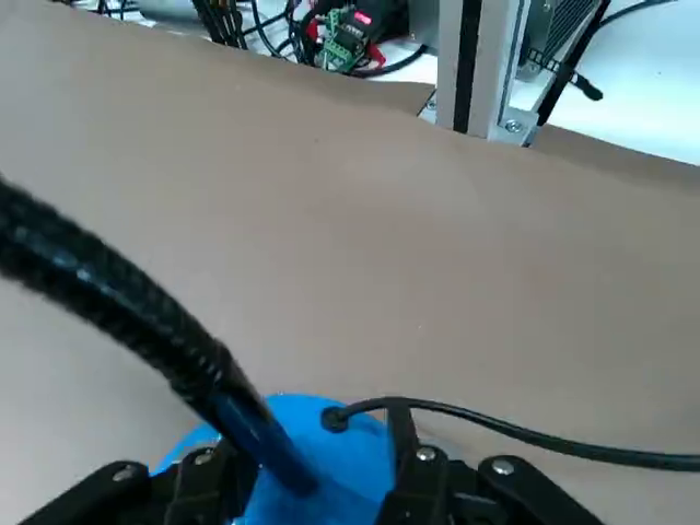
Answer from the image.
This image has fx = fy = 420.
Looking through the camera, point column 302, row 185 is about 29cm away.
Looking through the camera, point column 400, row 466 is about 11cm away.
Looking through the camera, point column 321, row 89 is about 34cm away.
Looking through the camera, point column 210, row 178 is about 30cm away.
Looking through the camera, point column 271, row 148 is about 31cm away.
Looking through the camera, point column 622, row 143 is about 28cm away.
